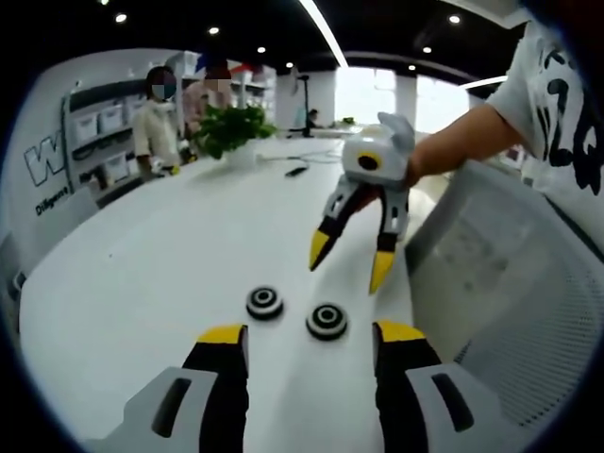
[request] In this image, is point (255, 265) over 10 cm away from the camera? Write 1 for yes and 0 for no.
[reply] 1
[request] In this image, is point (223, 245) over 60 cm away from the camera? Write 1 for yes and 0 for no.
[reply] 0
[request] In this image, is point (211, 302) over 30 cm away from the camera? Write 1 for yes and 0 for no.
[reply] 0
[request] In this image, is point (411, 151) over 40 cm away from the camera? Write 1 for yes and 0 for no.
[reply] 0
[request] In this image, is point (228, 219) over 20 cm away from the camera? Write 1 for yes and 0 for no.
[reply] 1
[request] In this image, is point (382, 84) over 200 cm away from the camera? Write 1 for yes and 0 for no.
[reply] 1
